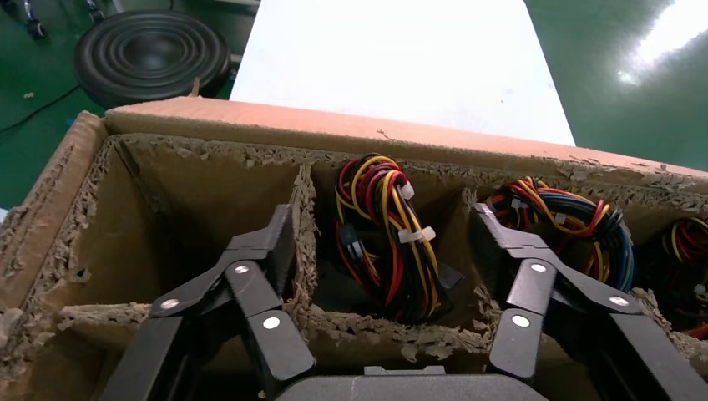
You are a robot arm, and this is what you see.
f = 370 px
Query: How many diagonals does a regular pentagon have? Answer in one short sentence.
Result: A regular pentagon has five diagonals.
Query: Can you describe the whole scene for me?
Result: A dark two-fingered gripper reaches over a worn cardboard container split into compartments, some holding bundles of colorful cables. Behind it are a white surface and a round black ridged object, all above a shiny green floor.
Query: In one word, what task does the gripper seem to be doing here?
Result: Picking
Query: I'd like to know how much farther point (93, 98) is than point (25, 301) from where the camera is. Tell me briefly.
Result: Something like 0.626 m.
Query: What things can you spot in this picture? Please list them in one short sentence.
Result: I can see a gripper, a divided cardboard box, bundled cables, a white surface, a round black ridged object and a green floor.
